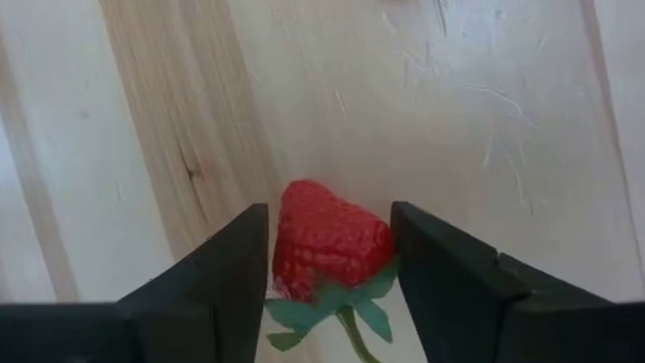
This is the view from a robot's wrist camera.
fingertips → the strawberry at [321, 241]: 1.4 cm
